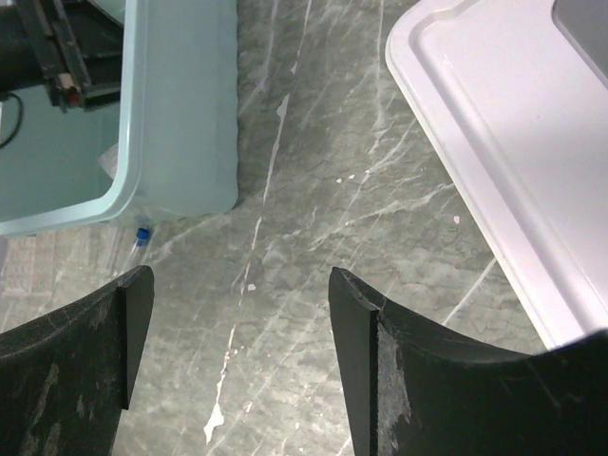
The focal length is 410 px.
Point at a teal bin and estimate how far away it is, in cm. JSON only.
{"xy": [169, 128], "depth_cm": 30.0}
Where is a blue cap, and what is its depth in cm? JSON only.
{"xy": [143, 233], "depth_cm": 45.8}
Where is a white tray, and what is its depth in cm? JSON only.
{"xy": [541, 142], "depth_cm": 23.9}
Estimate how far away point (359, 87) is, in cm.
32.9
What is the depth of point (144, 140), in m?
0.273
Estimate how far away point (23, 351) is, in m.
0.073
